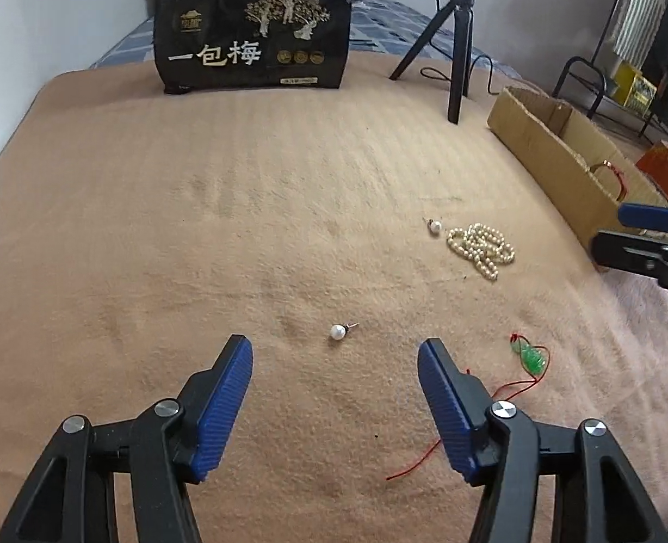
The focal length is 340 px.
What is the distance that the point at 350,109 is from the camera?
35.0cm

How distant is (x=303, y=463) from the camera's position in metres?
0.14

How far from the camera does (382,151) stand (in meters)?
0.30

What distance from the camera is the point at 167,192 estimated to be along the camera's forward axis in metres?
0.23

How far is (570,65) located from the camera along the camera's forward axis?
1.31m

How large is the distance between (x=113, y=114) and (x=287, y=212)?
0.27 metres

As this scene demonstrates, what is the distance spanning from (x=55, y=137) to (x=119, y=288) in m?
0.26

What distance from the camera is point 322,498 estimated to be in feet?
0.45

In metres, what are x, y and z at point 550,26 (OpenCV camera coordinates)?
(1.344, -1.487, 1.313)

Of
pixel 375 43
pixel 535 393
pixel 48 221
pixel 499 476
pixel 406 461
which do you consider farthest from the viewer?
pixel 375 43

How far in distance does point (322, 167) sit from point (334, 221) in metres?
0.06

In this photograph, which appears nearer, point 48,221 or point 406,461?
point 406,461

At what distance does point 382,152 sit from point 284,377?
22.6cm

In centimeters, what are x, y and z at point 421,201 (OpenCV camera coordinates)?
(7.2, -5.8, 26.5)

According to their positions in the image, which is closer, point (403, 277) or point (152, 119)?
point (403, 277)

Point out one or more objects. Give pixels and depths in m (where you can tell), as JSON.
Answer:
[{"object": "cardboard box", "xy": [542, 143], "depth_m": 0.287}, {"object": "pearl necklace", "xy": [481, 247]}, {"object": "pearl stud", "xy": [338, 331], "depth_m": 0.185}]

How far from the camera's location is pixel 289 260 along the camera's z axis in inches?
8.38

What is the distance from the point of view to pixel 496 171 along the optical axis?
317mm
